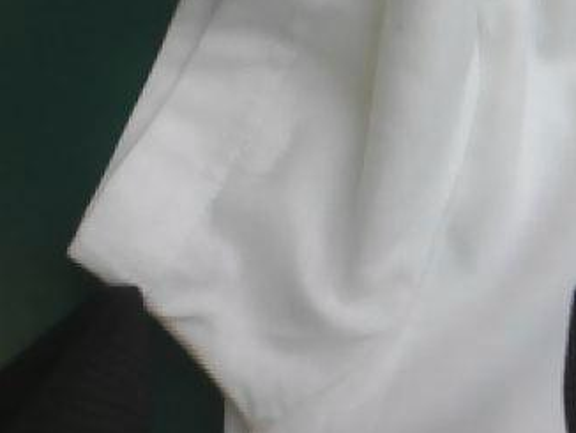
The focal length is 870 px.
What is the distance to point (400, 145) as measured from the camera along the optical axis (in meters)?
0.224

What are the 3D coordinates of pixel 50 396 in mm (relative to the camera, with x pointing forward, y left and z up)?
(92, 23, -17)

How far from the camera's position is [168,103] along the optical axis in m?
0.224

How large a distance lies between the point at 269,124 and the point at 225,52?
22mm

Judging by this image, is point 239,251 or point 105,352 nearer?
point 105,352

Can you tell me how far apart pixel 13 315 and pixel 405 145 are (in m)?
0.105

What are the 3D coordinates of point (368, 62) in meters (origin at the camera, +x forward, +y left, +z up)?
(0.227, -0.021, 0.041)

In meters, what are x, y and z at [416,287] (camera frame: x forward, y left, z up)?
(0.223, -0.033, -0.018)

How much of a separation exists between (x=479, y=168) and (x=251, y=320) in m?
0.070

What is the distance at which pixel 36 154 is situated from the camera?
0.737 feet

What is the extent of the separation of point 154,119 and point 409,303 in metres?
0.080

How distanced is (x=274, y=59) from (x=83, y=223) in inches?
2.46

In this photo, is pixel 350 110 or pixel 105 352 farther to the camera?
pixel 350 110

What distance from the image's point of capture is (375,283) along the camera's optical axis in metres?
0.223

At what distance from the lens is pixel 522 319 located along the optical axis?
0.223 metres

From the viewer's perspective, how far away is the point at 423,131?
22.4 centimetres

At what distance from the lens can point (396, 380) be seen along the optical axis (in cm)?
22.2

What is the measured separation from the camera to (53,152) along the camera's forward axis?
22.5cm

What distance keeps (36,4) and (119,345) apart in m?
0.145

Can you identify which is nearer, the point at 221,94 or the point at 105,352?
the point at 105,352

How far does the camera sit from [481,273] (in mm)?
224
